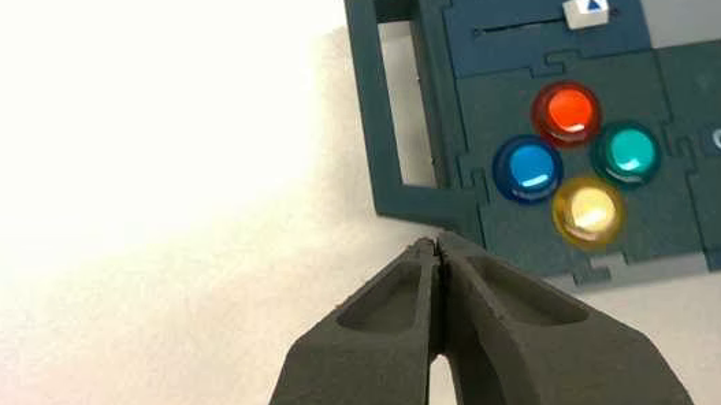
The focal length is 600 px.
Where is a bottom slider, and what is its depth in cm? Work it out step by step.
Position in the image: (586, 11)
Opposite edges: (563, 15), (609, 7)
Apparent size = √((609 - 563)² + (15 - 7)²) = 47 px
Real size ≈ 2.1 cm
Depth = focal length · real size / apparent size = 600 · 2.1 / 47 = 26.8 cm
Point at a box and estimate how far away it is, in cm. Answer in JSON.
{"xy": [638, 170], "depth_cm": 27.0}
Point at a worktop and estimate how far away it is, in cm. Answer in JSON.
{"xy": [90, 240], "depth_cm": 36.0}
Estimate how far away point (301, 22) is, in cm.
38.9
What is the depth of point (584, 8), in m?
0.278
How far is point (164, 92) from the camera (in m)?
0.380
